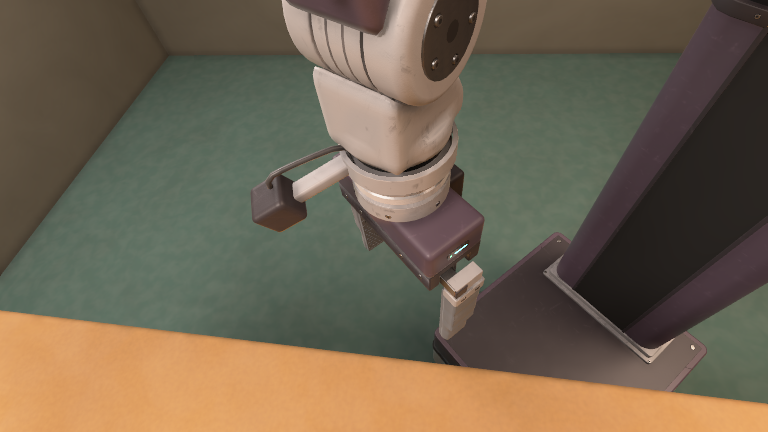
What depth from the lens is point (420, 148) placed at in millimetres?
192

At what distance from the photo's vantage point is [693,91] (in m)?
0.462

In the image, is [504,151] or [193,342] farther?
[504,151]

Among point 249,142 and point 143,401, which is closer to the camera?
point 143,401

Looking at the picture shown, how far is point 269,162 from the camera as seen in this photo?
1588 millimetres

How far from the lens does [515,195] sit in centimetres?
137.5

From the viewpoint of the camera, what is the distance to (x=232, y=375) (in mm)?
395

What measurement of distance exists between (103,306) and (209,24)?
4.715 ft

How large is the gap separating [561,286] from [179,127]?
1714 mm

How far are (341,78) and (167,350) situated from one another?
0.388 metres

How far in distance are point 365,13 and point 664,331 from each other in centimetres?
85.4

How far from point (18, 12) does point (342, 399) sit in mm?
1882

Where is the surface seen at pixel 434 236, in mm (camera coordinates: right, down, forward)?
(31, 12, 234)

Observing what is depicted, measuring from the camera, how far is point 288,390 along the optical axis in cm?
38.2

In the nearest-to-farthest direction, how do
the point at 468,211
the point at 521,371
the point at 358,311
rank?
the point at 468,211 → the point at 521,371 → the point at 358,311

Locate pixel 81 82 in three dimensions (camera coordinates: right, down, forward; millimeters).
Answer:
(-1297, -572, 1648)

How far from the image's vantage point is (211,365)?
403mm

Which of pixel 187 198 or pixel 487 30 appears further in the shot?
pixel 487 30

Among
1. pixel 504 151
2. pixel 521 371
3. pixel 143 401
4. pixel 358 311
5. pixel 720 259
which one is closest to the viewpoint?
pixel 143 401

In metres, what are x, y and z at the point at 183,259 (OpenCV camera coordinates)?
(-0.707, 0.153, 1.355)

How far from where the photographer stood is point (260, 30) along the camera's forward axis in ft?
6.348

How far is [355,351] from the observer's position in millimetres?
1115

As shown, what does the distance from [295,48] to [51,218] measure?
131.5 cm
